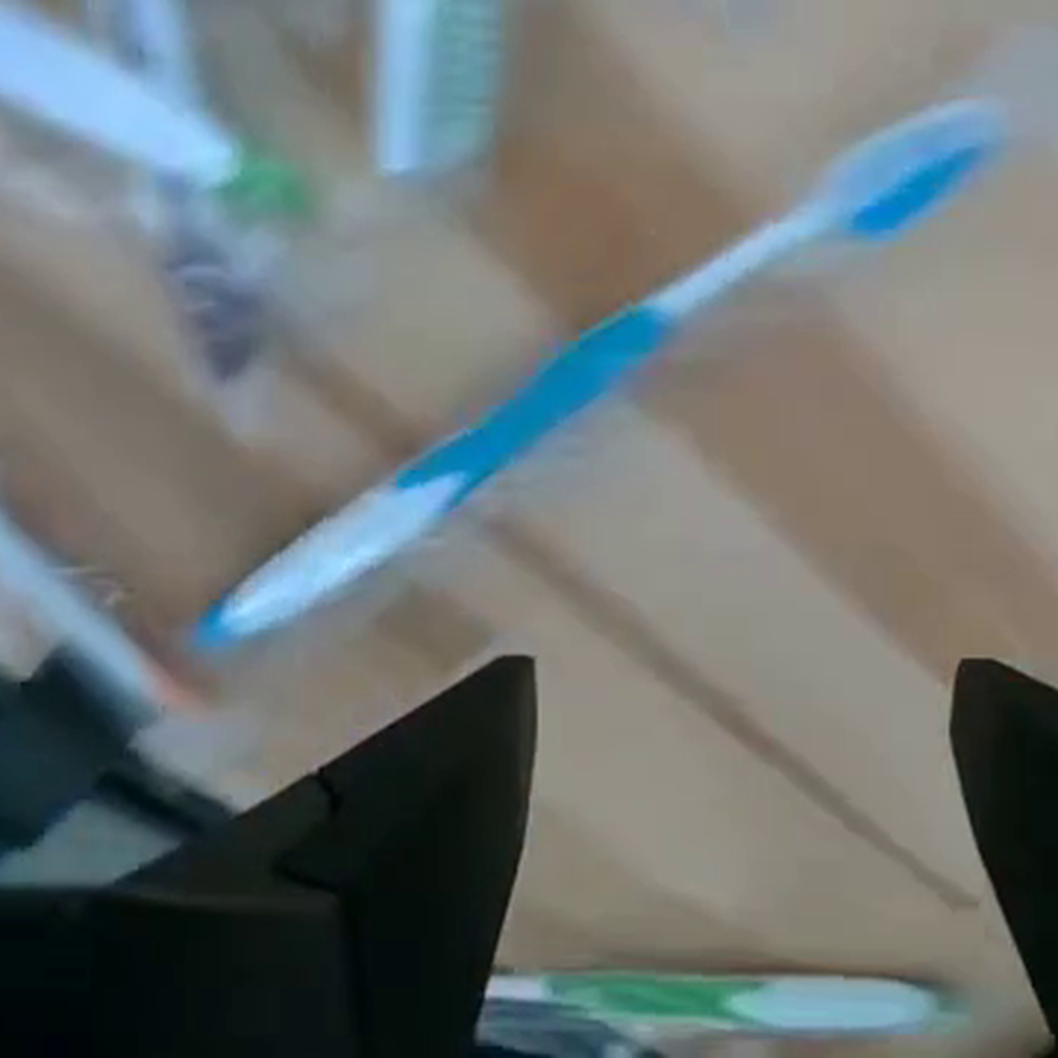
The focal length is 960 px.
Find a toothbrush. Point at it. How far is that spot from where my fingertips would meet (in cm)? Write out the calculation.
Where the fingertips would meet: pixel (746, 695), depth ~ 10.9 cm
Toothbrush: pixel (894, 177), depth ~ 17.5 cm
Ahead = object depth - fingertip depth = 17.5 - 10.9 = 6.6 cm
Right of the fingertips ~ 3.4 cm
Down from the fingertips ~ -8.3 cm
Straight-line distance = sqrt(ahead**2 + right**2 + down**2) = sqrt(6.6**2 + 3.4**2 + (-8.3)**2) = 11.1 cm
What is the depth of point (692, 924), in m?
0.262
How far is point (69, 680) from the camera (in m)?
0.206
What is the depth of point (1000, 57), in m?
0.167
